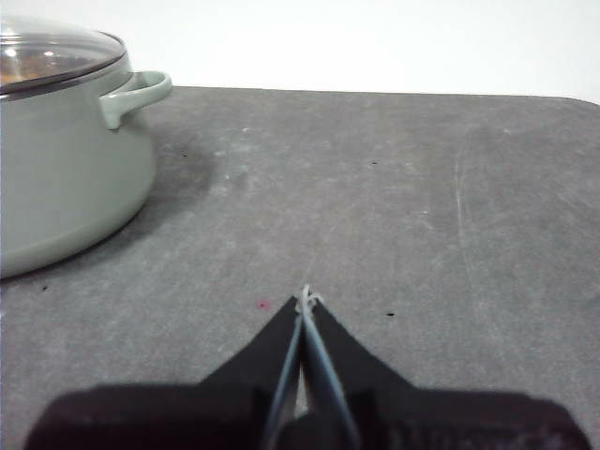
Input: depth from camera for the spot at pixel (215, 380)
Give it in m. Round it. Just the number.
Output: 0.08
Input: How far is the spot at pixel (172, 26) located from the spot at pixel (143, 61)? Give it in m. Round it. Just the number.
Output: 0.08
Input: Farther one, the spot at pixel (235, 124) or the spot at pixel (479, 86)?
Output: spot at pixel (479, 86)
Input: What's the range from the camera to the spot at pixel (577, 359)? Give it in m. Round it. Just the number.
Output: 0.26
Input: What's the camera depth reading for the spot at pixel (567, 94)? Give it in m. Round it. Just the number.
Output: 0.70
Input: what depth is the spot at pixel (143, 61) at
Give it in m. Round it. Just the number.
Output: 0.72
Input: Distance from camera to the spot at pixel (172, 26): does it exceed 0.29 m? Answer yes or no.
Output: yes
